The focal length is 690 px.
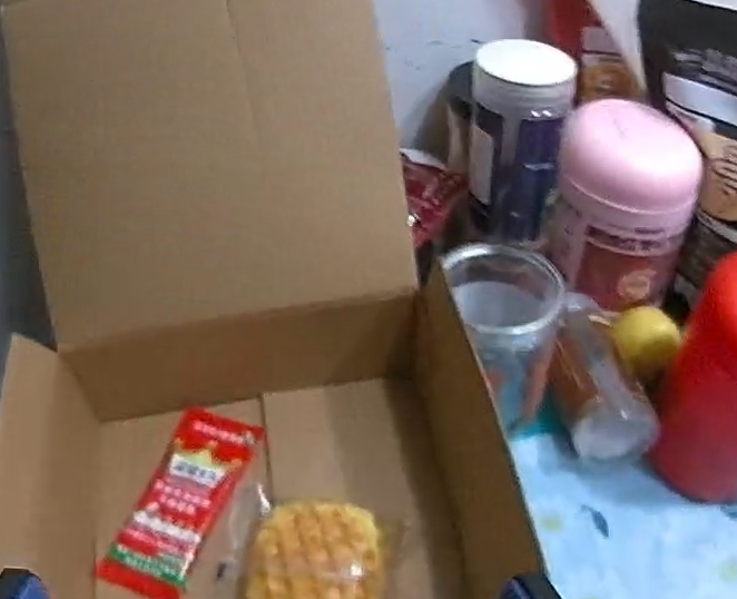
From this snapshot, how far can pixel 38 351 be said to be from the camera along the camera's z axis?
375mm

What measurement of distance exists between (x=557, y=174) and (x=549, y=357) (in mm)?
113

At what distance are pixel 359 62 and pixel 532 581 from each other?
34.0 centimetres

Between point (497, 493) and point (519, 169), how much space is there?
0.592 ft

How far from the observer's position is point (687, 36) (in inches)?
15.86

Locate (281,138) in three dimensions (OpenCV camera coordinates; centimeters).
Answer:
(-4.9, -9.4, 38.8)

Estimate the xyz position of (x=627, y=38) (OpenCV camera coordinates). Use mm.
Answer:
(188, -189, 443)

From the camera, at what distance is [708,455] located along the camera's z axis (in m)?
0.381

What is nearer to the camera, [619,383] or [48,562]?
[48,562]

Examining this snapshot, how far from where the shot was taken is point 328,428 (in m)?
0.447

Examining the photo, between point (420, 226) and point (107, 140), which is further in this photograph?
point (420, 226)

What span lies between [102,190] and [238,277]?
0.096 m

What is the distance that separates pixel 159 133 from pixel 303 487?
0.764 ft

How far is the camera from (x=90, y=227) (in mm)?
380

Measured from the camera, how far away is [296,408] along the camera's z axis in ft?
1.500

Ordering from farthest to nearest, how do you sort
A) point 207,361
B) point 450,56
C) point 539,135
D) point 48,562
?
point 450,56
point 207,361
point 539,135
point 48,562

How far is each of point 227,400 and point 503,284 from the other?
0.659 feet

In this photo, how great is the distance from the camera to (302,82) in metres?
0.385

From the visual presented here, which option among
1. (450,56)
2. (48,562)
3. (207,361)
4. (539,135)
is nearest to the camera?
(48,562)

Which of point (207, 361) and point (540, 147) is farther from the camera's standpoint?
point (207, 361)

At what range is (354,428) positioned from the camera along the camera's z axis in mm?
447

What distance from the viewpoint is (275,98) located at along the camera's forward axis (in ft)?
1.260

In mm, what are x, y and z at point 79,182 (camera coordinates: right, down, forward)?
(-167, -73, 375)
